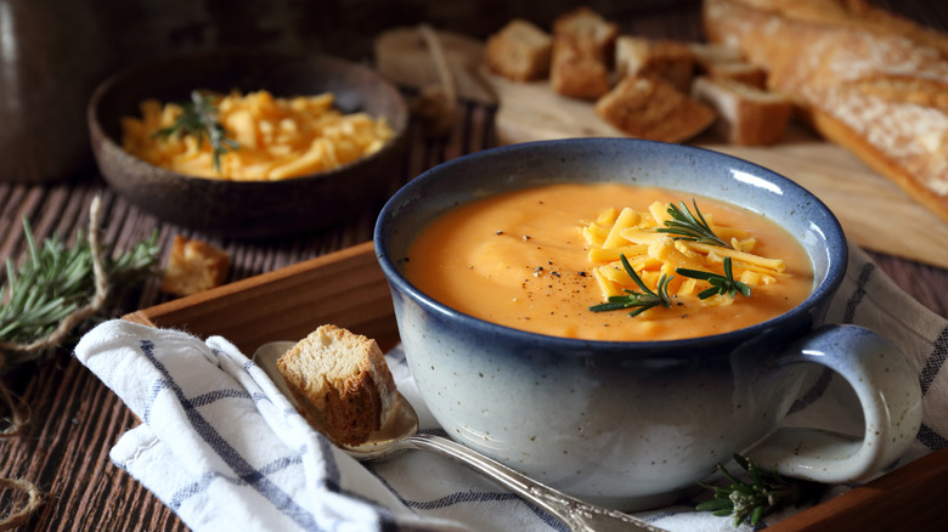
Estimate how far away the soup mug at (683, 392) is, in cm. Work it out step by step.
Endpoints: (407, 368), (913, 368)
Actual size ≈ 12.7 cm
Apparent size = 913 − 407 = 506 px
Focal length ≈ 1520 px
Distance from the camera = focal length × actual size ÷ apparent size = 1520 × 12.7 ÷ 506 = 38.2 cm
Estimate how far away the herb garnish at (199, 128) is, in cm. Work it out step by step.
Endpoints: (180, 104), (229, 150)
Actual size ≈ 2.7 cm
Apparent size = √((229 − 180)² + (150 − 104)²) = 67 px
Distance from the camera = focal length × actual size ÷ apparent size = 1520 × 2.7 ÷ 67 = 61.3 cm
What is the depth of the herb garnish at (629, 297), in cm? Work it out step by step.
Endpoints: (589, 310), (673, 276)
Actual size ≈ 2.3 cm
Apparent size = √((673 − 589)² + (310 − 276)²) = 91 px
Distance from the camera = focal length × actual size ÷ apparent size = 1520 × 2.3 ÷ 91 = 38.4 cm
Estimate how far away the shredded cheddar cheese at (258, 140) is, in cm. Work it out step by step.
Endpoints: (122, 135), (395, 135)
Actual size ≈ 11.2 cm
Apparent size = 395 − 122 = 273 px
Distance from the camera = focal length × actual size ÷ apparent size = 1520 × 11.2 ÷ 273 = 62.4 cm
